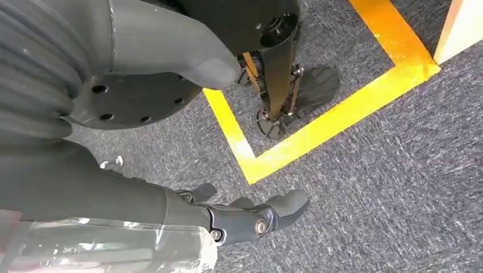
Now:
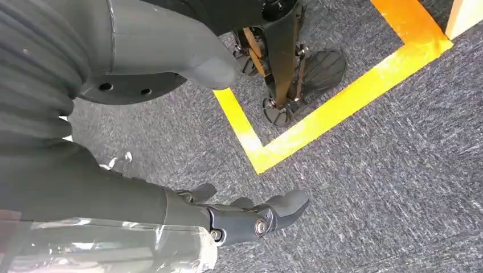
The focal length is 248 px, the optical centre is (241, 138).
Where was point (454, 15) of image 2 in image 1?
[442, 41]
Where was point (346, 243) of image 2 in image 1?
[334, 256]
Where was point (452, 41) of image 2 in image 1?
[439, 66]
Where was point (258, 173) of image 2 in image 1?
[250, 183]
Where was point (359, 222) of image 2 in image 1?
[347, 236]
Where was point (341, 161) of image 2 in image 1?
[331, 175]
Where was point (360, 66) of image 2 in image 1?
[353, 84]
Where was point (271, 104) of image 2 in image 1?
[265, 117]
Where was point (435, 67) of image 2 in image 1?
[423, 89]
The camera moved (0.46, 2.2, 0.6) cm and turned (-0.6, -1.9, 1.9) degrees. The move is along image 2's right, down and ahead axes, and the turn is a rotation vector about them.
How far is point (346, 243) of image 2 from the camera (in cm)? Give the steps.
Match in image 1: (334, 256)
Lens distortion: small
Without the rotation = (334, 256) rotated by (0.6, 1.9, -1.9) degrees = (347, 251)
Disparity in y = 251 - 243 = 8 px, too small to triangulate
Estimated depth ≈ 57.1 cm
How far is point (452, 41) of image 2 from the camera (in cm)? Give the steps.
Match in image 1: (439, 66)
Lens distortion: small
Without the rotation = (439, 66) rotated by (0.6, 1.9, -1.9) degrees = (451, 54)
Disparity in y = 54 - 41 = 13 px
Pixels from centre = 54 - 138 = -84 px
Depth = (focal length × move down - pixels from centre × move ahead) / disparity = (248 × 2.2 - (-84) × 0.6) / 13 = (545.6 - (-50.4)) / 13 = 596 / 13 = 45.8 cm
